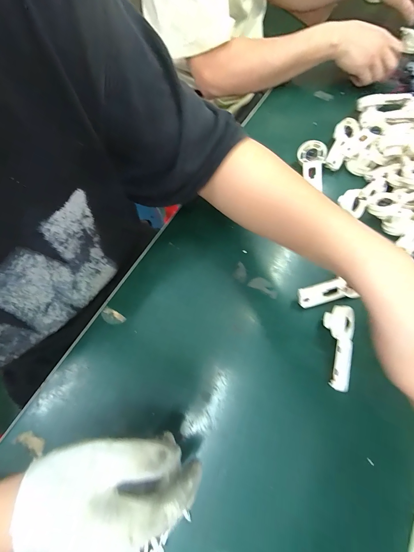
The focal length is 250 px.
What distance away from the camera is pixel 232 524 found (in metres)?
0.241

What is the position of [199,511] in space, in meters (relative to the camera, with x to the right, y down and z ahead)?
(-0.008, 0.228, 0.245)

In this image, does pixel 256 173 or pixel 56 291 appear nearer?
pixel 256 173

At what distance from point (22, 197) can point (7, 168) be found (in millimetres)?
30

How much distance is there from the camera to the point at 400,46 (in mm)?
452

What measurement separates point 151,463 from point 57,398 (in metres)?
0.152

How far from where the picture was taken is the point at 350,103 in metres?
0.465

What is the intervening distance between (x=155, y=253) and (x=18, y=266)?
15.3 centimetres

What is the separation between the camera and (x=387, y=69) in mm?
465

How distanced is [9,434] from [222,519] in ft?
0.756

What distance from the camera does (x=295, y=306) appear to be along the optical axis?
0.331m

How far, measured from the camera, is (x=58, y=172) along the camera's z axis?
0.731ft

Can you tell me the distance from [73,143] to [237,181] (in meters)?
0.151

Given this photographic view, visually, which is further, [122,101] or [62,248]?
[62,248]

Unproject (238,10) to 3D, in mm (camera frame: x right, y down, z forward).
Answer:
(59, -499, 475)

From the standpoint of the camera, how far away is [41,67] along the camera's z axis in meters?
0.157

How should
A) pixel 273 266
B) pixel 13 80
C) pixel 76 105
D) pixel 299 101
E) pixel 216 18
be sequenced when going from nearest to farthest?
pixel 13 80
pixel 76 105
pixel 273 266
pixel 216 18
pixel 299 101

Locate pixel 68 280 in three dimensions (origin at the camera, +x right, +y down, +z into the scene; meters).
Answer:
(-0.180, 0.005, 0.329)

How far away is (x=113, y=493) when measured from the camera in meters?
0.176

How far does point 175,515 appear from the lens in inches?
6.89

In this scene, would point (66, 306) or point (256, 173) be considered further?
point (66, 306)

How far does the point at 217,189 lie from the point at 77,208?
0.501 ft

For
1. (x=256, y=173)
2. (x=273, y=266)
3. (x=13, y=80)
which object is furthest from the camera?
(x=273, y=266)
